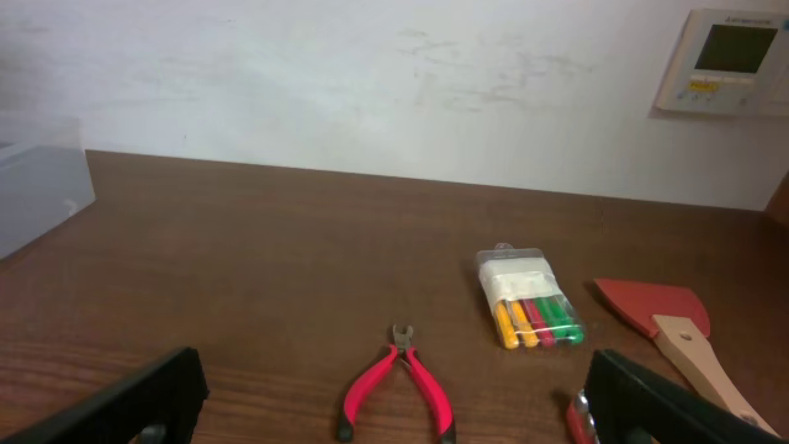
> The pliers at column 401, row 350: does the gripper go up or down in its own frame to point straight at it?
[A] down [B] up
A
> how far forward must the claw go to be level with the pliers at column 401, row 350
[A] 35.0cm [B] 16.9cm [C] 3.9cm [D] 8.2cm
B
